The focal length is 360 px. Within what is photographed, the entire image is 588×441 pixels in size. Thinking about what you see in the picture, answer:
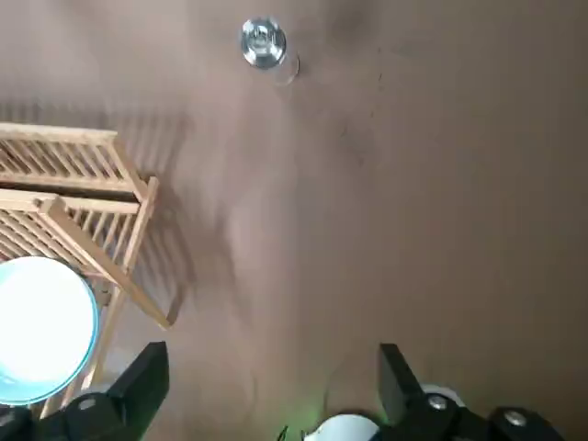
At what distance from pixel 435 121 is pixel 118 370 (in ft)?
2.55

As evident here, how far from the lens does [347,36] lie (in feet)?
1.78

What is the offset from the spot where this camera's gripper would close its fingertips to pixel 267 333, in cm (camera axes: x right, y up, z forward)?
(-4.4, -16.1, 53.0)

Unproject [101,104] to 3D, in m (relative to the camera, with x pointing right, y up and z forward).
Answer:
(-0.329, 0.200, 0.600)

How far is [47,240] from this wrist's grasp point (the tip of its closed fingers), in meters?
0.44

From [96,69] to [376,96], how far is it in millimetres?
463

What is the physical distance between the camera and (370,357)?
0.68 metres

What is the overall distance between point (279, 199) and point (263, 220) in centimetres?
4.7

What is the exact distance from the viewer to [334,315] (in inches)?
26.15

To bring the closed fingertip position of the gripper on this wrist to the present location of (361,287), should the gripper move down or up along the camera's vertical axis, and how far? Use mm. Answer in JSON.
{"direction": "down", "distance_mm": 63}

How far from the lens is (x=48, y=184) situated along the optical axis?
617 mm

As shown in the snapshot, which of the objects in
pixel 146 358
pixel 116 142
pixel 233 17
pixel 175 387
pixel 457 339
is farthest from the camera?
pixel 175 387

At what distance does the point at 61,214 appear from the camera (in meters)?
0.38

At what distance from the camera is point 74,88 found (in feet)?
1.96

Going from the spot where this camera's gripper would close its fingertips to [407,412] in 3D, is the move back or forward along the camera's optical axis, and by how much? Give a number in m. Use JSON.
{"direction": "back", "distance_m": 0.060}

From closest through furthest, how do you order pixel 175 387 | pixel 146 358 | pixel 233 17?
pixel 146 358
pixel 233 17
pixel 175 387

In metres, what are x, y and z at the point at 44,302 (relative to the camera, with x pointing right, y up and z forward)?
(-0.363, -0.117, 0.511)

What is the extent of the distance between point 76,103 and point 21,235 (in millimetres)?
249

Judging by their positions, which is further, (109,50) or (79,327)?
(109,50)

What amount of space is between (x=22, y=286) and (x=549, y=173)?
0.83 m

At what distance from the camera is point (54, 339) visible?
0.50m

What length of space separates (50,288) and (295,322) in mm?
401

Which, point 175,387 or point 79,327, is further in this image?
point 175,387

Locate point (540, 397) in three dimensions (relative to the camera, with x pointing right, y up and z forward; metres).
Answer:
(0.465, -0.333, 0.670)

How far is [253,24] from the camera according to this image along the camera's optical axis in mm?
398

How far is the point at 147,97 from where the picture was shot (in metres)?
0.59

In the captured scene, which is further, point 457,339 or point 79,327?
point 457,339
